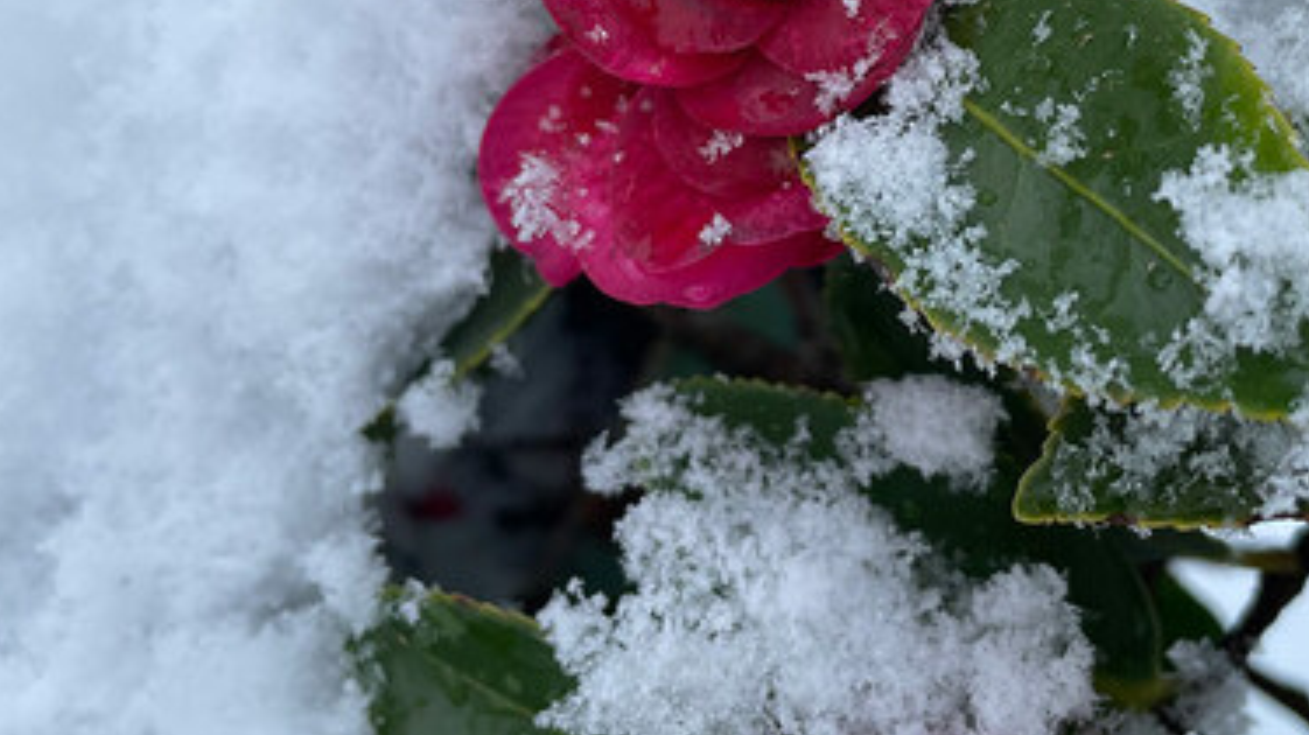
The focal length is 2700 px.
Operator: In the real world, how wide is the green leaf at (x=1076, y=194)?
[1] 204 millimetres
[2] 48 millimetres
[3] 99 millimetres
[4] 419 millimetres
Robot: 2
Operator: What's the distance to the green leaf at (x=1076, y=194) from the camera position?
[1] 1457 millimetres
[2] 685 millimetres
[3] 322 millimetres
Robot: 3
